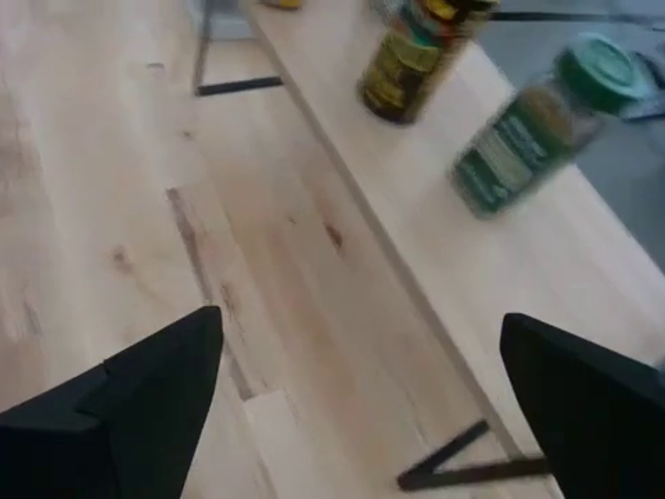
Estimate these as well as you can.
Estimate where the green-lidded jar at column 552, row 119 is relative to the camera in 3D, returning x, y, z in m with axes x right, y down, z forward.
(0.119, -0.069, 0.230)
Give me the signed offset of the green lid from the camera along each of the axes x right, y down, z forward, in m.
(0.134, -0.084, 0.211)
